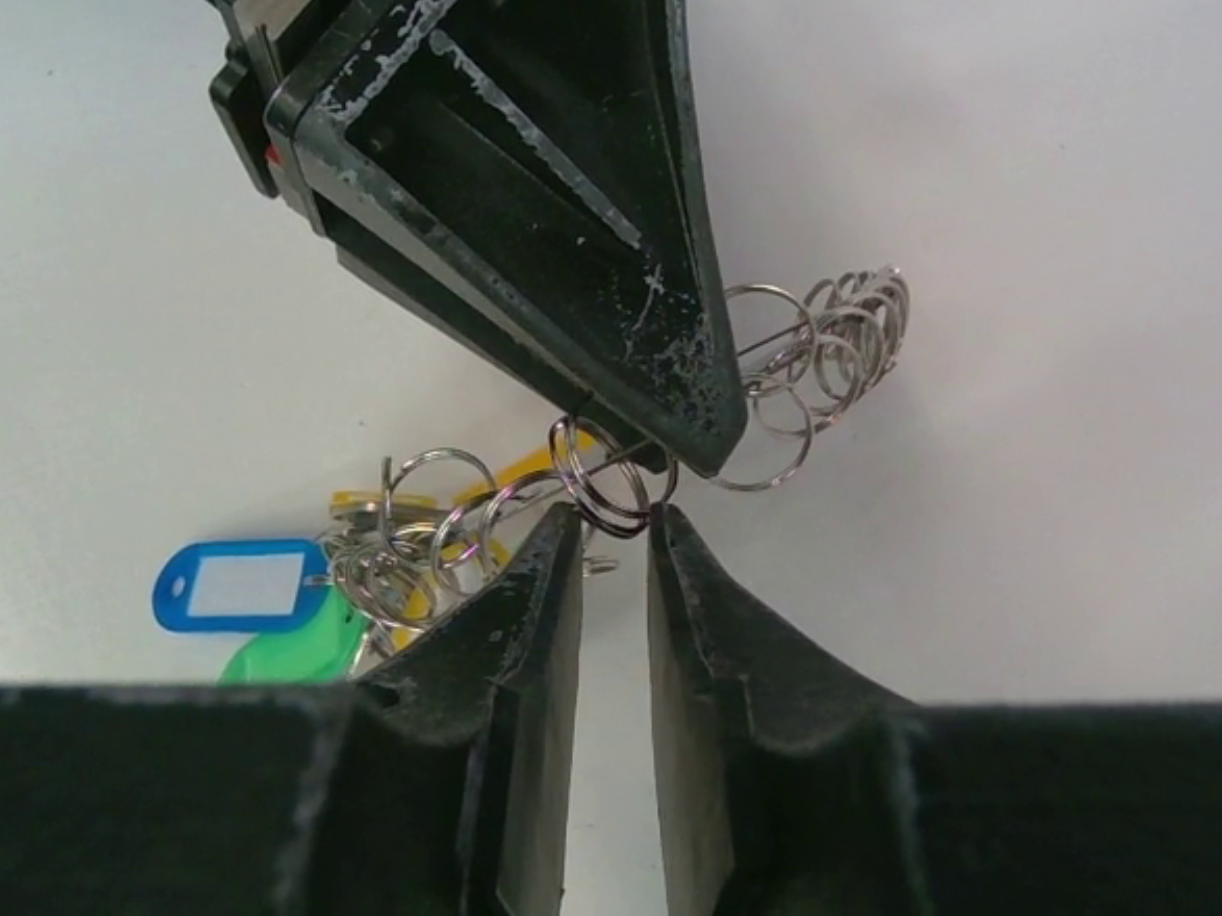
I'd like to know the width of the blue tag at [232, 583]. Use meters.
Just about 0.022 m.
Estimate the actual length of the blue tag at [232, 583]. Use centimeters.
Somewhere around 4.1 cm.
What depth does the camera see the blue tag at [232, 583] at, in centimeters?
I'd say 22.0 cm.
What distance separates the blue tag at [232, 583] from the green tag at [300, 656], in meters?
approx 0.025 m
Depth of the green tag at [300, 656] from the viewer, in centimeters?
It's 21.6 cm away.
